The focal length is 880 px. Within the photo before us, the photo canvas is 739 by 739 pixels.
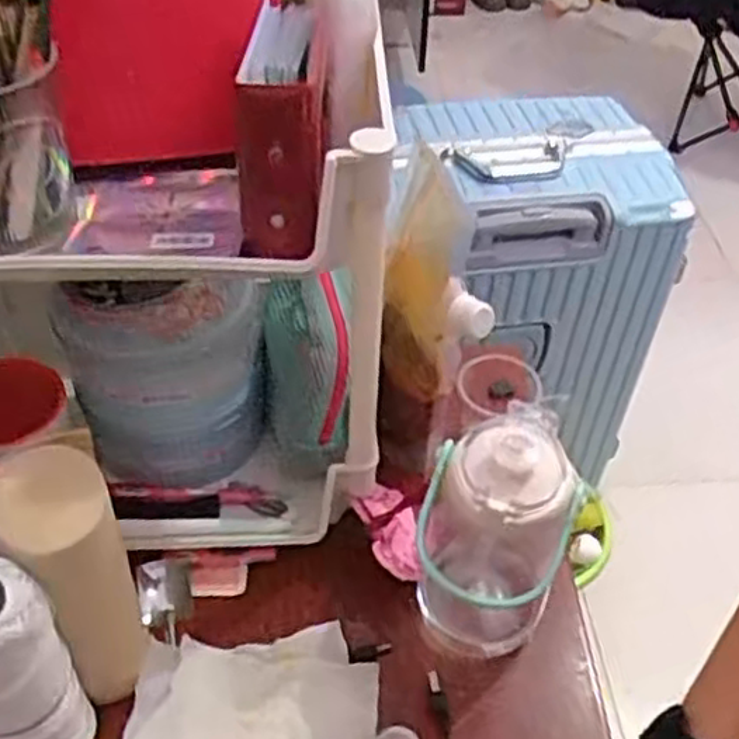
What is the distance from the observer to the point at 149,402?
592 millimetres

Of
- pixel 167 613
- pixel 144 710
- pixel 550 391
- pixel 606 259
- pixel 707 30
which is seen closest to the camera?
pixel 144 710

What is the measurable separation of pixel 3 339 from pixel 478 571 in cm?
37.4

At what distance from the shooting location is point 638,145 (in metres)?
1.14

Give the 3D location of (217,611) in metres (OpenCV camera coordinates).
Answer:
(-0.102, 0.162, 0.597)

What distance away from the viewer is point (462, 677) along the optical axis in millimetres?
578

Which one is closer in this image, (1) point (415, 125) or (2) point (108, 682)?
(2) point (108, 682)

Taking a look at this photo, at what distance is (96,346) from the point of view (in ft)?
1.88

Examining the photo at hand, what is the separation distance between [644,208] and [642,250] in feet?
0.20

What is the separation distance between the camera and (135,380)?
0.58 m

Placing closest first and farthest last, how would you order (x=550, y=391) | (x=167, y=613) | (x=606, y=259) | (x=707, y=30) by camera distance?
(x=167, y=613) < (x=606, y=259) < (x=550, y=391) < (x=707, y=30)

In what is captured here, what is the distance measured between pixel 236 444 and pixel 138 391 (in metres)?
0.10

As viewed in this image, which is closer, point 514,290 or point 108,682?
point 108,682

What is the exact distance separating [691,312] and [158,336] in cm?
166.6

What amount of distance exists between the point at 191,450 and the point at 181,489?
0.04 metres

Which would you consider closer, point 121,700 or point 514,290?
point 121,700

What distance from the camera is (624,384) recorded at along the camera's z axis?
4.222 feet

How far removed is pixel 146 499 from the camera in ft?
2.09

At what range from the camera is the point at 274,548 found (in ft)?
2.00

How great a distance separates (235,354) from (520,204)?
563 mm

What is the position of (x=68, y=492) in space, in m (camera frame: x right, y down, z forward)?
(-0.151, 0.062, 0.452)

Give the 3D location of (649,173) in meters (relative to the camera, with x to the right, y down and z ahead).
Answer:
(0.355, -0.248, 1.101)

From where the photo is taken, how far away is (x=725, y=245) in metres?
2.06
